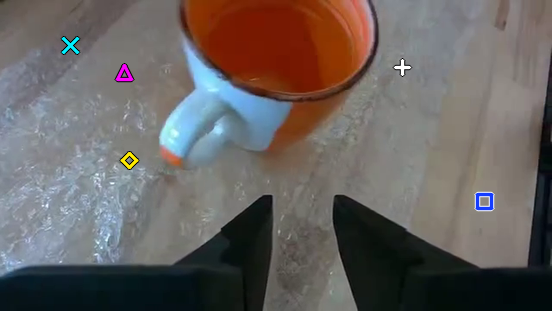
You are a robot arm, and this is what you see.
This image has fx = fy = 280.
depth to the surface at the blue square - 9.4 inches
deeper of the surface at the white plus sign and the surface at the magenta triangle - The surface at the white plus sign
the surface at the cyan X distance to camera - 7.9 inches
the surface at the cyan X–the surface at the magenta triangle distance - 1.7 inches
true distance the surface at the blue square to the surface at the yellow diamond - 11.2 inches
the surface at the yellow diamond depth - 7.4 inches
